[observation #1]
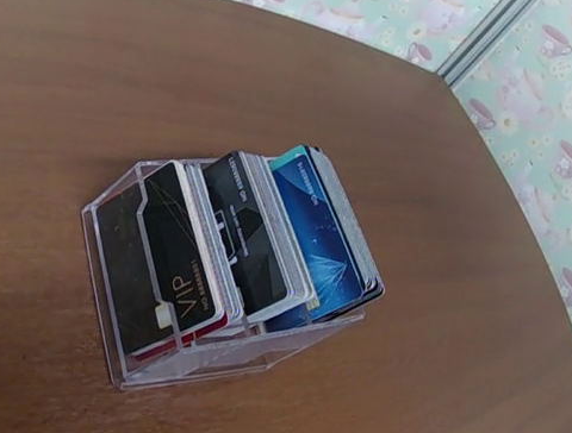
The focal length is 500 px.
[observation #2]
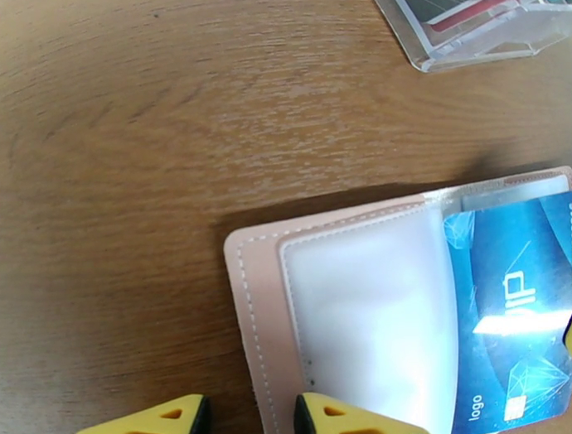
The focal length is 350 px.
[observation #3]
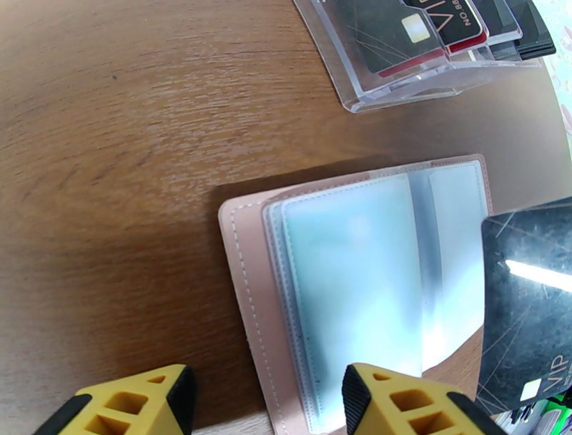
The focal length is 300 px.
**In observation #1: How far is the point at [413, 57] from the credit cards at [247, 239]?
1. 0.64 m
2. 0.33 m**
1

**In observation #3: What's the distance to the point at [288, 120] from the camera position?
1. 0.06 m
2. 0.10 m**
2

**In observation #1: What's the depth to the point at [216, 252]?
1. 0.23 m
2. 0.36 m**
1

